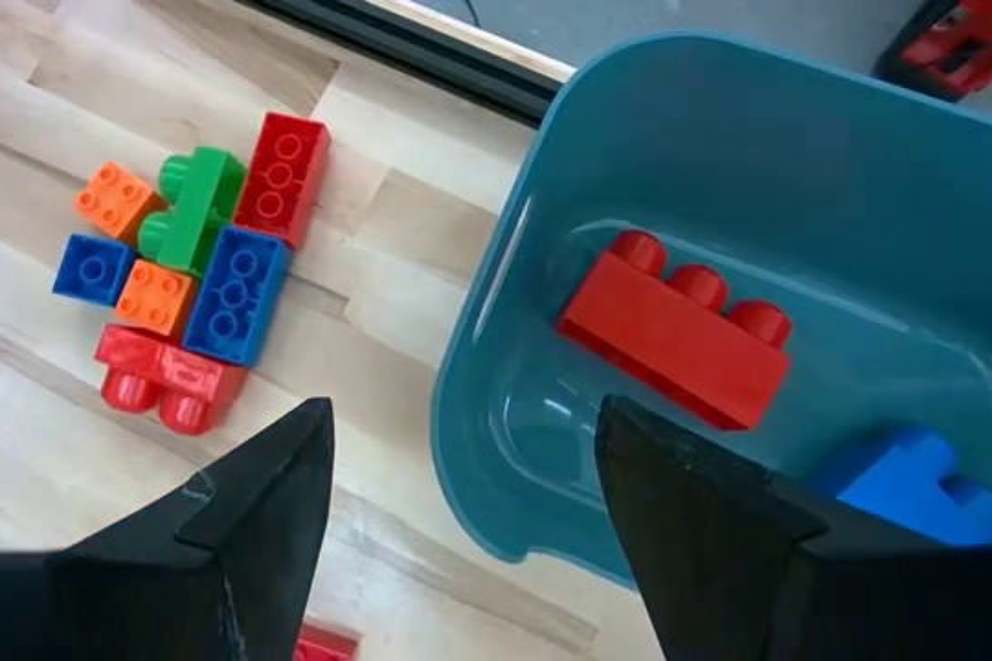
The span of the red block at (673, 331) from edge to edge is 5.9 cm.
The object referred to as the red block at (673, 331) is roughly 9.7 cm long.
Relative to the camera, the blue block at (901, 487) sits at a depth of 25.1 cm.
